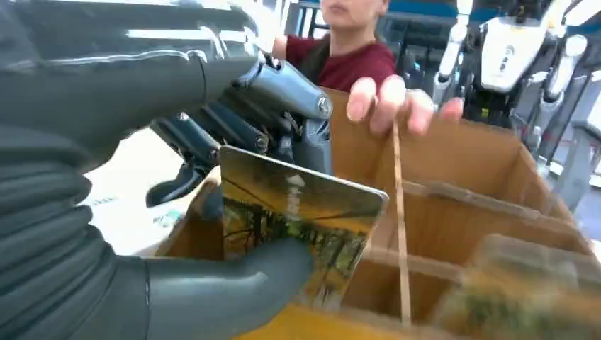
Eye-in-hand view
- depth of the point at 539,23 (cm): 64.0
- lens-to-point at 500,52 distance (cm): 67.2
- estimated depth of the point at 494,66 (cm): 68.4
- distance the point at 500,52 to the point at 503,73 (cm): 4.5
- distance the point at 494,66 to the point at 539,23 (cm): 11.1
